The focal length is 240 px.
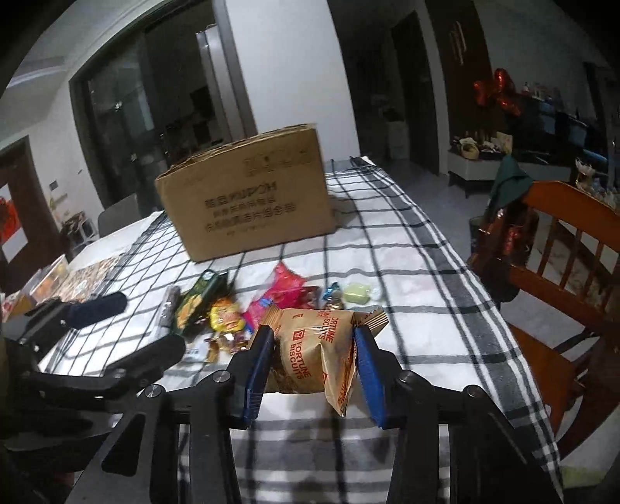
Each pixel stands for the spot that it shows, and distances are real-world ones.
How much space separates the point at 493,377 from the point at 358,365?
13.0cm

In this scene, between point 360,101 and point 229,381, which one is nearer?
point 229,381

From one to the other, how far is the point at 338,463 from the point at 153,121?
200.3 centimetres

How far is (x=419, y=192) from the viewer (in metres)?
2.12

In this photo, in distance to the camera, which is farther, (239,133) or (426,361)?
(239,133)

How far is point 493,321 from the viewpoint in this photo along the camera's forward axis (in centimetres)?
16.6

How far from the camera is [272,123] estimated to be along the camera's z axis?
4.097ft

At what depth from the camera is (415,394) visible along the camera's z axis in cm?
6.5

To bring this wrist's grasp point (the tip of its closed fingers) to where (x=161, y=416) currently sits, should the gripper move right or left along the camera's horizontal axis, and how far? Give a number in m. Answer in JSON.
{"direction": "left", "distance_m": 0.048}

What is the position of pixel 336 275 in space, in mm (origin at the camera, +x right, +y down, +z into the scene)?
(25, 10, 266)

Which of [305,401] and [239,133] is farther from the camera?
[239,133]

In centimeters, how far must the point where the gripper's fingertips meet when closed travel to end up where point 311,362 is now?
2.9

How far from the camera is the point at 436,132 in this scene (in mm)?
2136

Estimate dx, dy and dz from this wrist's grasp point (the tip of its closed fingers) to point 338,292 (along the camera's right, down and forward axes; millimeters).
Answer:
(24, -12, 104)

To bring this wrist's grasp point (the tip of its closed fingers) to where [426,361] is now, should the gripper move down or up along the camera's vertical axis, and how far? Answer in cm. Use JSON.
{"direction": "down", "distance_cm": 3.7}

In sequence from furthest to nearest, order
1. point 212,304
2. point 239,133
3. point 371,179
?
point 239,133 → point 371,179 → point 212,304

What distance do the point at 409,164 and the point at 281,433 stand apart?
3475 millimetres

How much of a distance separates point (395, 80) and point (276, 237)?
3.66m

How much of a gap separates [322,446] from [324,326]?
0.09 metres

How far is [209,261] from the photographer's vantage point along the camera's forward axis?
1.160 ft

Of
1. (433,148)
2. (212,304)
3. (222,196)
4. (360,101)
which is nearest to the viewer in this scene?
(212,304)

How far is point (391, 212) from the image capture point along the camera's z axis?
0.36 metres

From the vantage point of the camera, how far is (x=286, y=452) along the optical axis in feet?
0.42

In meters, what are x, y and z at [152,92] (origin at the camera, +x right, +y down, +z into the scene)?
(-1.154, -1.250, 1.062)

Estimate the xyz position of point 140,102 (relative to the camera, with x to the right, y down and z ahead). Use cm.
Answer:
(-128.7, -122.6, 109.3)

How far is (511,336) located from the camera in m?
0.15

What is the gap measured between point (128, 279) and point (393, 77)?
12.508 feet
